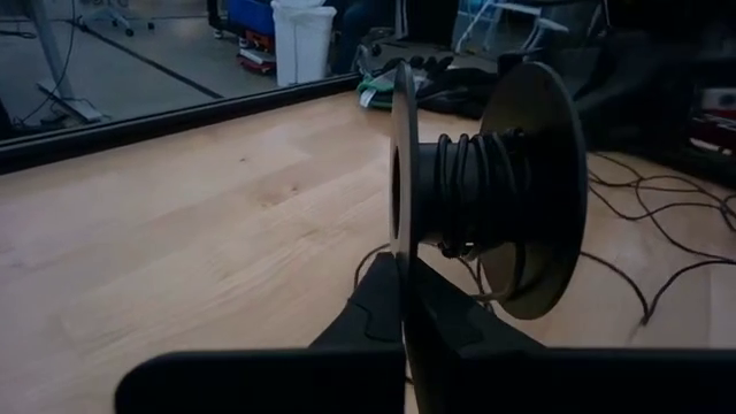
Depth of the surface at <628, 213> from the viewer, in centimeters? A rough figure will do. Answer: ~38 cm
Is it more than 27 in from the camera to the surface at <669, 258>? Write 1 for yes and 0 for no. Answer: 0
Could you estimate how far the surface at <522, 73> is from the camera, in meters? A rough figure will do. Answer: ~0.12 m
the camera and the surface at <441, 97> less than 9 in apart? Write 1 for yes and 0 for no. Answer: 0
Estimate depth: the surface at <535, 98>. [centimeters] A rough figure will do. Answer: ~11 cm
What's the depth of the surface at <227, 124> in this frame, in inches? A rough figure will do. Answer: ~17 in
